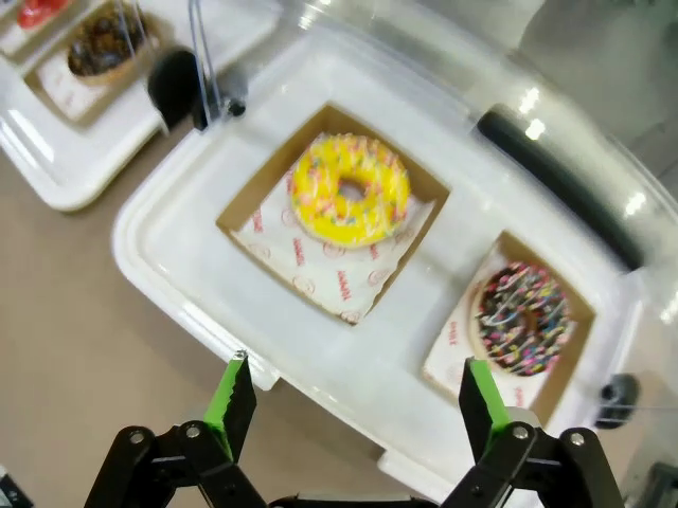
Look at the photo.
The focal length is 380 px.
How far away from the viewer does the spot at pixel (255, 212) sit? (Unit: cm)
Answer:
29.7 centimetres.
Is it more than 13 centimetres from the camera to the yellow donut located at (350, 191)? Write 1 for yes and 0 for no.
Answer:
1
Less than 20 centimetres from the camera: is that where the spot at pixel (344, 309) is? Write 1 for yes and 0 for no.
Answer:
0
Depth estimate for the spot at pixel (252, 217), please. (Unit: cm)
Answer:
29.5 centimetres.
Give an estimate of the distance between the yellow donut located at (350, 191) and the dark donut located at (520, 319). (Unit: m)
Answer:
0.170 metres.
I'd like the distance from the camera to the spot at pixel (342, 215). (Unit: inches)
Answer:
11.0 inches.
